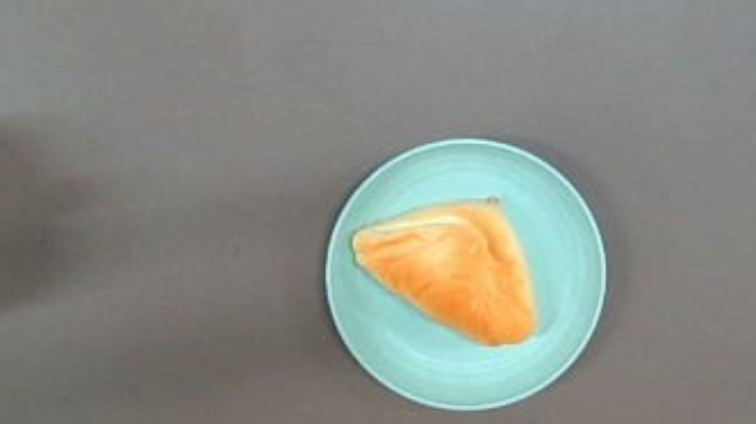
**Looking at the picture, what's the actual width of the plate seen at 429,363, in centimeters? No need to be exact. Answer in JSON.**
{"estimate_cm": 20}

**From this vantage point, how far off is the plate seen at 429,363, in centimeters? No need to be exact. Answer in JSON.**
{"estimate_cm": 65}

